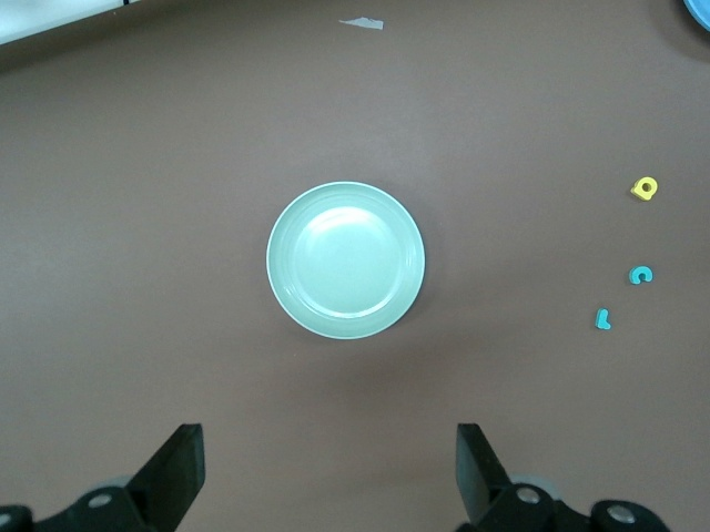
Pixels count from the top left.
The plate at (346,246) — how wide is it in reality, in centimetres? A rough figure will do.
20

